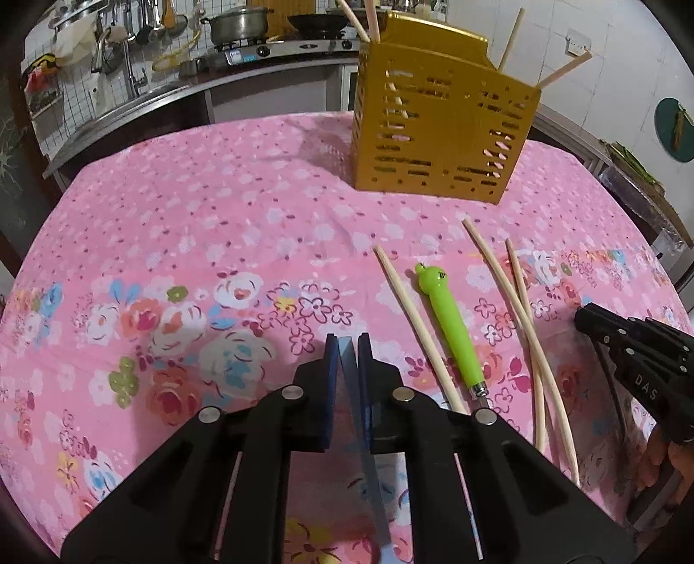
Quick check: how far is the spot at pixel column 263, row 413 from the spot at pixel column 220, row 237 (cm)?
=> 15.2
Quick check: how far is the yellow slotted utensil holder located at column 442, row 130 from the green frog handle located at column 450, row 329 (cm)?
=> 15.3
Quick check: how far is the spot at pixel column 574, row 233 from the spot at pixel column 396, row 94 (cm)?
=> 25.2
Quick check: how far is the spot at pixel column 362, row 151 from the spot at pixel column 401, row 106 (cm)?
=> 4.9
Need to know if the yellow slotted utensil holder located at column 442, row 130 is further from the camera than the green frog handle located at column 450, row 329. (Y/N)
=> Y
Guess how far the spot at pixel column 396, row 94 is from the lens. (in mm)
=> 159
